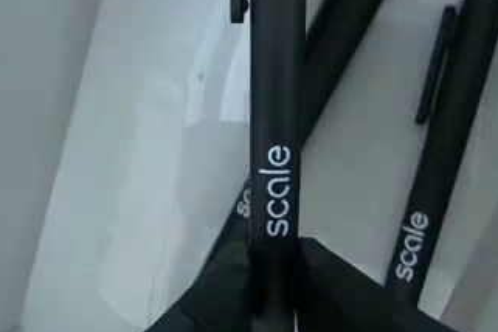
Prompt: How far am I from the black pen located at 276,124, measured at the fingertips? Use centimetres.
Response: around 3 centimeters

